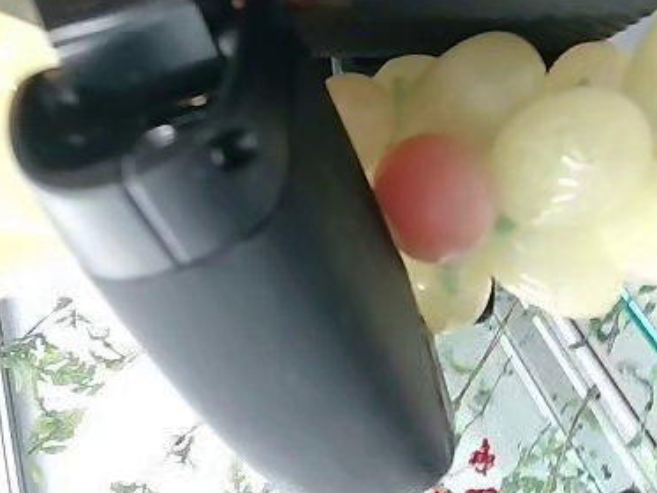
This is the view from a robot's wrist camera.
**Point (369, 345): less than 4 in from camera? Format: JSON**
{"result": true}

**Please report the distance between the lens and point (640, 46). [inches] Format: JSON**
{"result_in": 3}

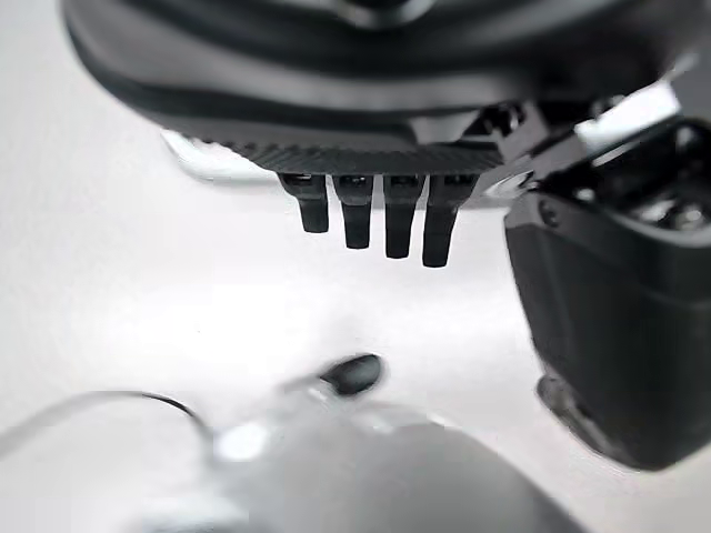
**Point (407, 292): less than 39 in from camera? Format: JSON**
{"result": true}

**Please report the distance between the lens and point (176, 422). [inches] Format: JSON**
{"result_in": 20}

